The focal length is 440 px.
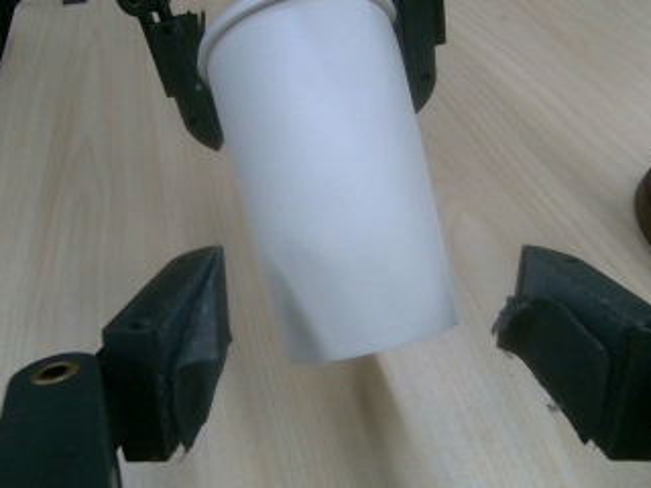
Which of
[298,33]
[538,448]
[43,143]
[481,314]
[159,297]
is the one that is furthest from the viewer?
[43,143]

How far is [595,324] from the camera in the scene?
0.073 m

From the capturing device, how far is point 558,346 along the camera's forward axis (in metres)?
0.081

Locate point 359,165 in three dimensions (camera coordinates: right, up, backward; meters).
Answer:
(0.008, 0.019, -0.105)

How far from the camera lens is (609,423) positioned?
70 mm

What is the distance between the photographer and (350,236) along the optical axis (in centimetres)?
10.5

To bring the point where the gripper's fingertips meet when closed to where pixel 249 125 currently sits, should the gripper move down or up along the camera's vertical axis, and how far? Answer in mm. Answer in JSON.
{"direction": "up", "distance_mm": 36}

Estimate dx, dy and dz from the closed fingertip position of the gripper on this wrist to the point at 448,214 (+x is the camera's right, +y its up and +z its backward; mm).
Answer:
(54, 22, -118)

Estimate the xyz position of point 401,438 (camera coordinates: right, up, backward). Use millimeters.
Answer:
(29, -73, -165)

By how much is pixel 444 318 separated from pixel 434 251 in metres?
0.017

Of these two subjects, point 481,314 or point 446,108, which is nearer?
point 481,314

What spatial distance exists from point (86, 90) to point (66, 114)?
0.027 meters

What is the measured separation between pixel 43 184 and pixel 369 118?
0.225m

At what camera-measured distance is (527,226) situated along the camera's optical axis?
22.4 centimetres

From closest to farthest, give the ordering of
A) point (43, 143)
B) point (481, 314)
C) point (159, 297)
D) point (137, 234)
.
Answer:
point (159, 297) < point (481, 314) < point (137, 234) < point (43, 143)

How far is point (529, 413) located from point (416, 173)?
11.4 centimetres

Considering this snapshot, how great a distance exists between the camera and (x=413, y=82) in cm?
13.2

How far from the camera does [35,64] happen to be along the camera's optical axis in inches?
13.00

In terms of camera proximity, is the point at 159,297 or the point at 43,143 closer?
the point at 159,297

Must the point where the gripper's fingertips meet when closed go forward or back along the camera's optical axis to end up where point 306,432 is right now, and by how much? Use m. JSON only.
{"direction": "forward", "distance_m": 0.055}

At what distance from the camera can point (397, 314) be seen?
0.350 ft

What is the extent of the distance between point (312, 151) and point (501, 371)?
128 mm

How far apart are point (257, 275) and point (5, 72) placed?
0.273 meters

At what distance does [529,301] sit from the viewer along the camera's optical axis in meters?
0.089

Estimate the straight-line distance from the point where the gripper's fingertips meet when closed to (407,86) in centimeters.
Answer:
5.2

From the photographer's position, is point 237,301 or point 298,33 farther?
point 237,301

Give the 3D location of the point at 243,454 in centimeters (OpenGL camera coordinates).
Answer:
(-3.0, -7.8, -16.3)
